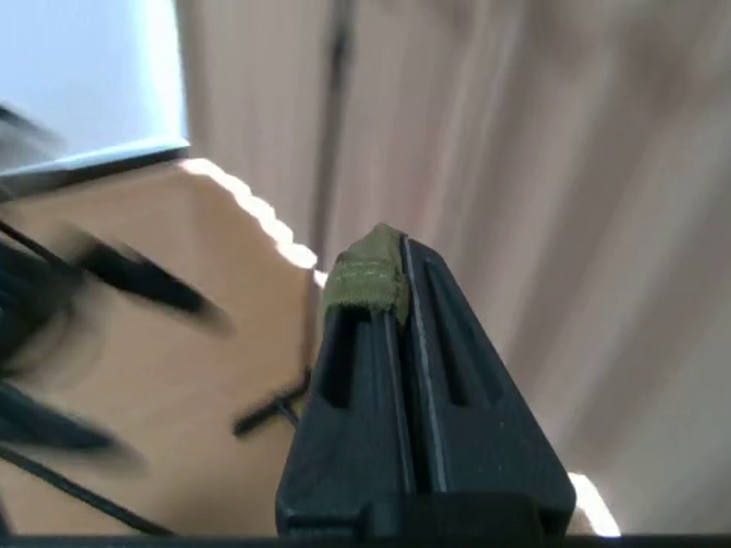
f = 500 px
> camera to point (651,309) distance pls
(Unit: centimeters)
About 78.0 centimeters.
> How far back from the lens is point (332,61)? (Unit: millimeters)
It's 971 millimeters away.
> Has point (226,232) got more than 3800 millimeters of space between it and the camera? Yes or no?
No
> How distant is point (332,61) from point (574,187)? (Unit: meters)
That's roughly 0.525 meters.
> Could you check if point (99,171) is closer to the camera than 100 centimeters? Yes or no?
No
